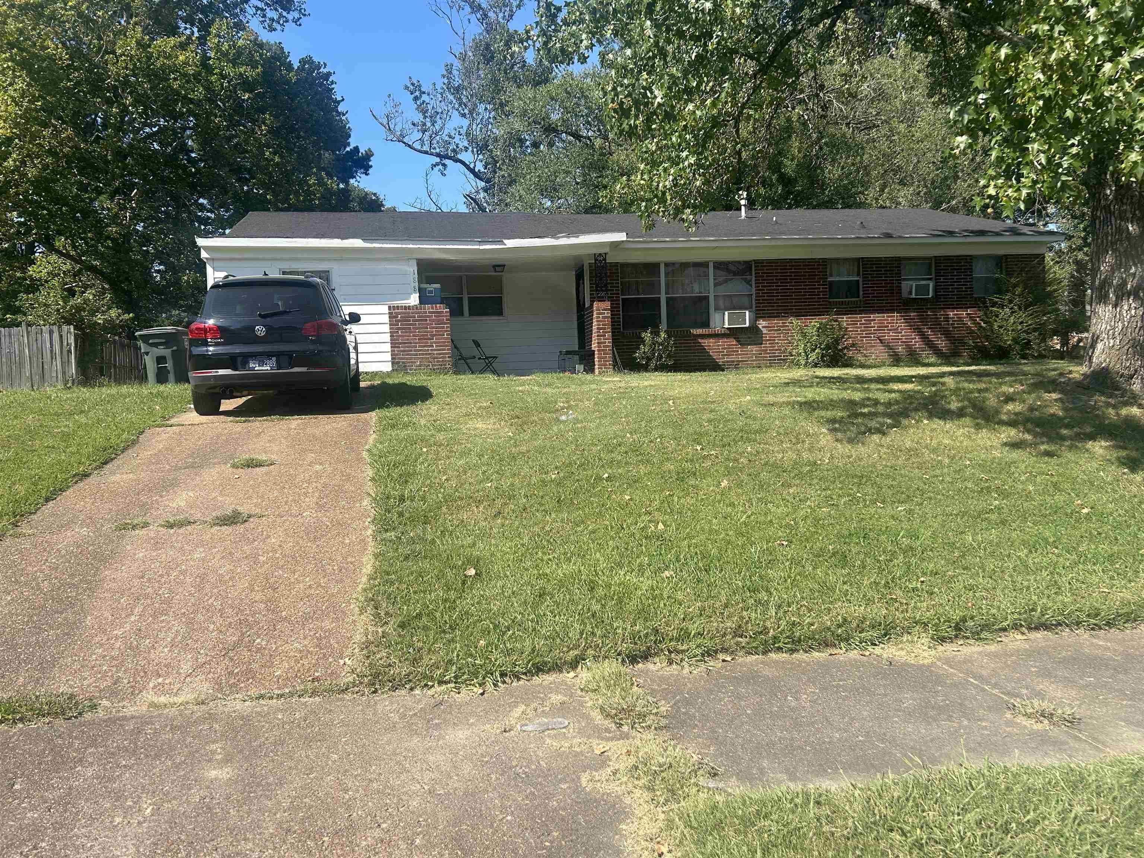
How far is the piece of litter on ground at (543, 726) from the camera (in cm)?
329.9
